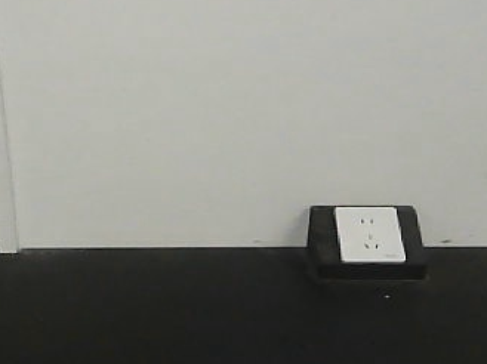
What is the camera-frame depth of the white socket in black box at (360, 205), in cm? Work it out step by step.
Opposite edges: (310, 206), (410, 204)
Real size: about 14.3 cm
Size in the image = sqrt((410 - 310)^2 + (206 - 204)^2) = 100 px
Focal length: about 730 px
Distance = focal length * real size / size in the image = 730 * 14.3 / 100 = 104.4 cm
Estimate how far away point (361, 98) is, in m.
0.972
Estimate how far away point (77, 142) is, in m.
1.000
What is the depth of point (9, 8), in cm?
92.3
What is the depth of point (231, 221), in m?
1.052
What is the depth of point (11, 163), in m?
1.003
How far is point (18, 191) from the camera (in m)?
1.025
